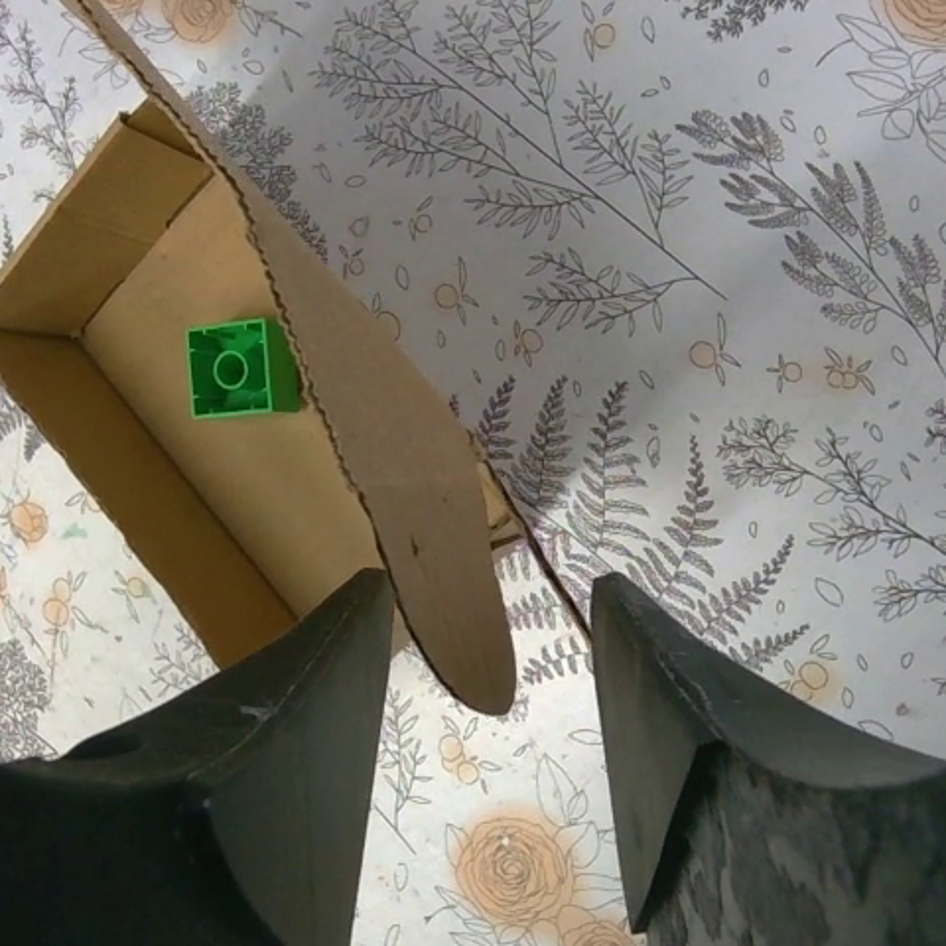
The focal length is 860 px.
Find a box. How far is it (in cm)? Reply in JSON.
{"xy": [263, 501], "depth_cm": 31.6}
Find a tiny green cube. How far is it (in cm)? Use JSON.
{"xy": [245, 379], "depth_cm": 29.3}
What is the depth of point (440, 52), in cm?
28.8
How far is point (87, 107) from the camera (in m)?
0.329
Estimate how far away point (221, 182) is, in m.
0.313
